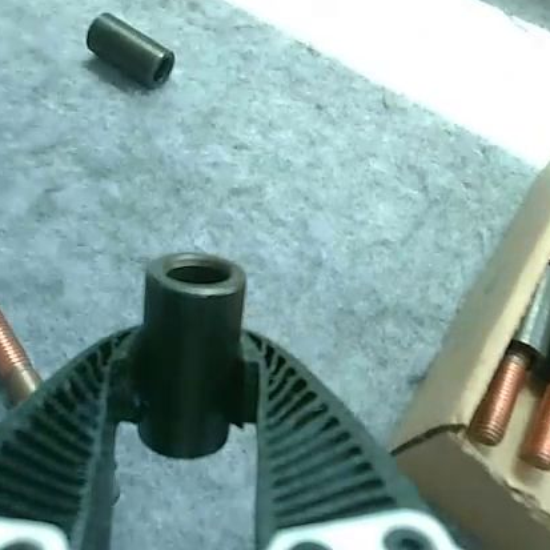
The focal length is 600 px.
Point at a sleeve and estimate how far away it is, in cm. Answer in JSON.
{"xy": [192, 338], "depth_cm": 10.7}
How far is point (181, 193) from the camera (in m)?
0.229
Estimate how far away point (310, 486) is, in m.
0.083
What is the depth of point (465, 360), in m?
0.163
